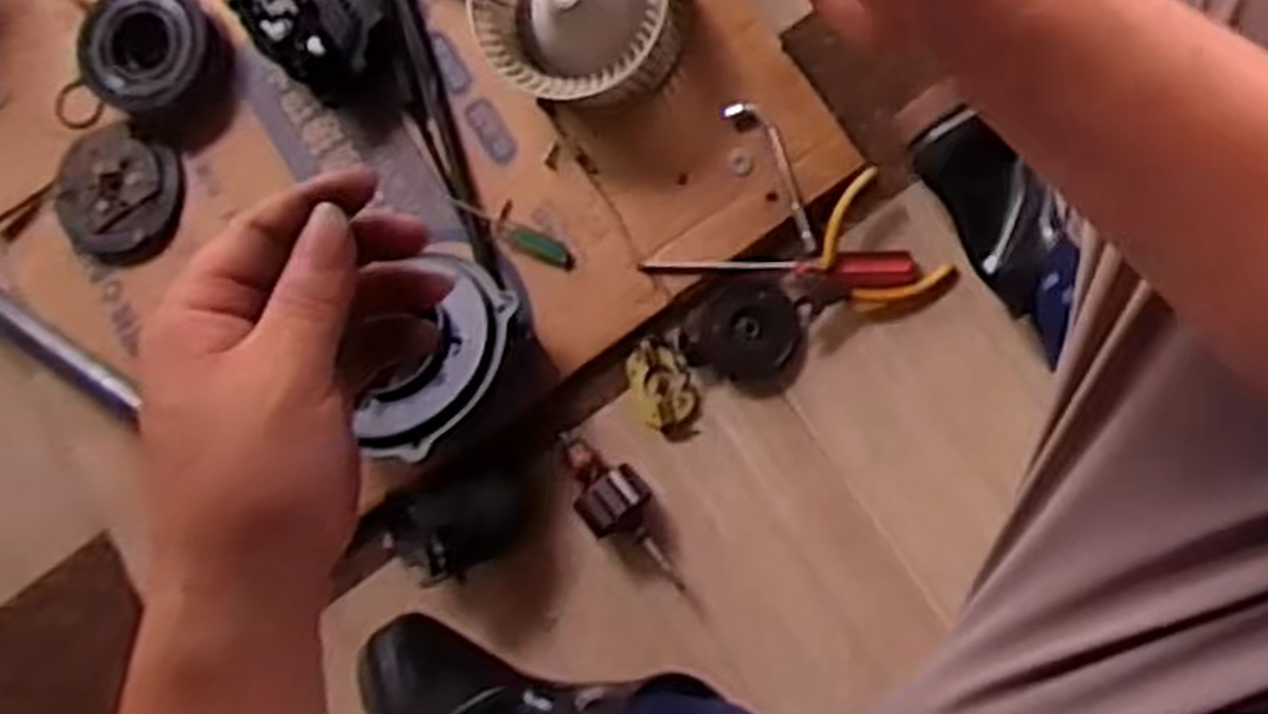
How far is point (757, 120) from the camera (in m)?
0.84
